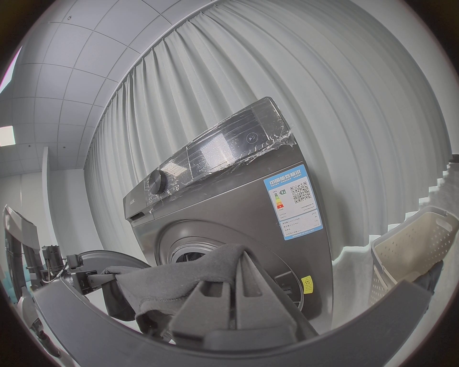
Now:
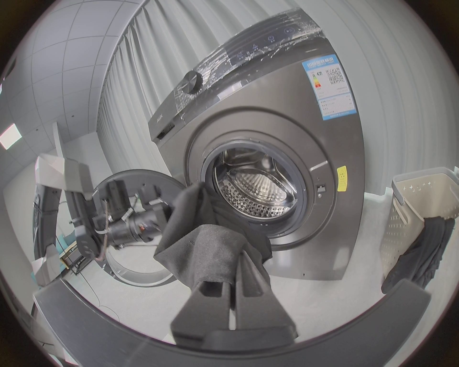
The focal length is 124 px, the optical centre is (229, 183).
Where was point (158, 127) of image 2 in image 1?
[130, 210]
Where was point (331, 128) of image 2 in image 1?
[293, 247]
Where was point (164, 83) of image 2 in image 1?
[150, 146]
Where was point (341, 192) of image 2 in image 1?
[308, 294]
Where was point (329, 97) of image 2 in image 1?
[292, 217]
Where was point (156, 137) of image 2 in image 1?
[129, 217]
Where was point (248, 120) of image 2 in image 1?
[211, 232]
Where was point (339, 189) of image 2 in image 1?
[305, 292]
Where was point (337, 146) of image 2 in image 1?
[301, 261]
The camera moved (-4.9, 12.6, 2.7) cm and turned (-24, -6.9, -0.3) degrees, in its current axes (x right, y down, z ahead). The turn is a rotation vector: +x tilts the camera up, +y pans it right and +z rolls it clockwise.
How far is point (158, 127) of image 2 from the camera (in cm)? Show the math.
In image 1: (130, 210)
Lens distortion: too large to triangulate
Estimated depth ≈ 37.5 cm
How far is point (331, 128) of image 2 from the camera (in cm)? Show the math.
In image 1: (293, 247)
Lens distortion: too large to triangulate
Estimated depth ≈ 17.2 cm
